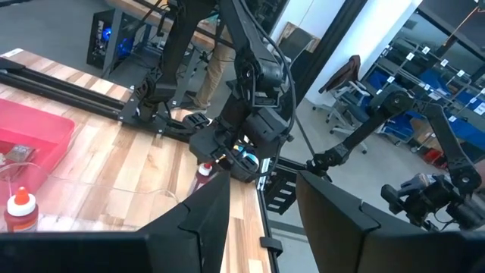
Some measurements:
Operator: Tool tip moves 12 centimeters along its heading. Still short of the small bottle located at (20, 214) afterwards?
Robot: yes
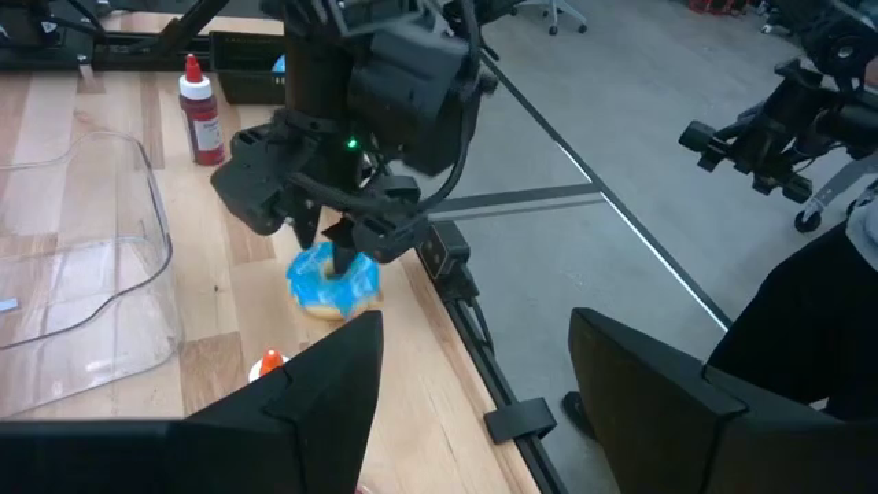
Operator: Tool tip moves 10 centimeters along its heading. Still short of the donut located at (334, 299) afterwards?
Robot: yes
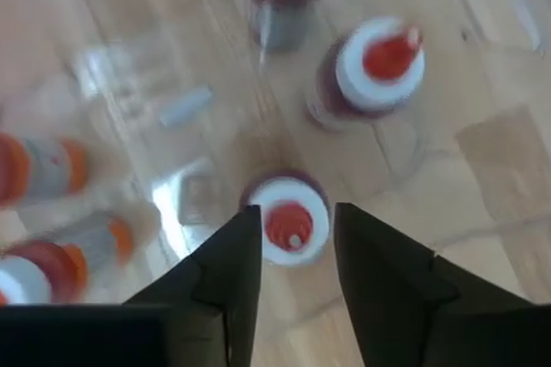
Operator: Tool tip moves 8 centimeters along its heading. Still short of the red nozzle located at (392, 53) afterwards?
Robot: no
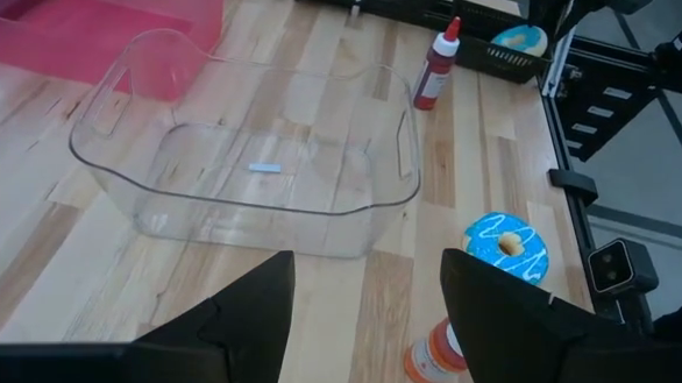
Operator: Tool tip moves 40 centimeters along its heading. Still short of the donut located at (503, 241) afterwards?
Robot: no
